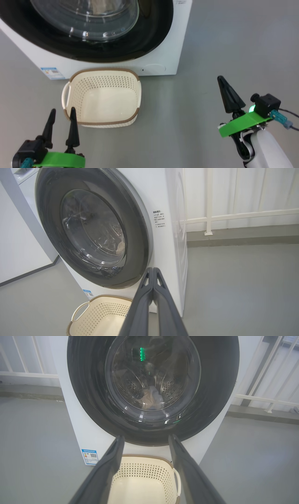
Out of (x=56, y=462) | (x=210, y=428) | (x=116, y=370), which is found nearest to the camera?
(x=116, y=370)

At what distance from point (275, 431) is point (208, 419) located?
117.7 cm

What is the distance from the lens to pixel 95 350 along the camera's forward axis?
29.4 centimetres

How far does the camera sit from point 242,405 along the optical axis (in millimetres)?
1191

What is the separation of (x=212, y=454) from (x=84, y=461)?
722mm

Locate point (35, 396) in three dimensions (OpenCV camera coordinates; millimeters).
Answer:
(-961, -175, 924)

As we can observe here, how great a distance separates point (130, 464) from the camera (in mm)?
504

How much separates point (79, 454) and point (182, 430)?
55.3 centimetres

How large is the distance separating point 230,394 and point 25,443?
0.994 meters

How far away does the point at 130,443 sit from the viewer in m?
0.474

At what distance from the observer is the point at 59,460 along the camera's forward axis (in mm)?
560

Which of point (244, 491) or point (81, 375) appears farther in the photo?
point (244, 491)

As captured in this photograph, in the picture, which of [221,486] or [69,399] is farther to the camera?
[221,486]

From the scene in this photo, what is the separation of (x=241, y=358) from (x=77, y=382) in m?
0.470

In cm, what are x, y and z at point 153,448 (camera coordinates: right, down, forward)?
(1.8, 13.3, 48.9)

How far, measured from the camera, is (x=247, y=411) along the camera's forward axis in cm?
111.6

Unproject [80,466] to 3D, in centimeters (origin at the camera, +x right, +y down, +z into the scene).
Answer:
(-33.7, 24.3, 55.2)

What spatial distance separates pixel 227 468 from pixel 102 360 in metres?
0.783

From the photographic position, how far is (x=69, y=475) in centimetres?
50.9

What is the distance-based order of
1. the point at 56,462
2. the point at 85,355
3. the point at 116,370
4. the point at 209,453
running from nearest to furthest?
the point at 85,355, the point at 116,370, the point at 56,462, the point at 209,453

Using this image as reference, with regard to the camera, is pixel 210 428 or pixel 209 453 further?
pixel 209 453

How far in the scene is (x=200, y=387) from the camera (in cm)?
34.3

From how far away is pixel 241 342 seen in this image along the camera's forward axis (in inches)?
11.64
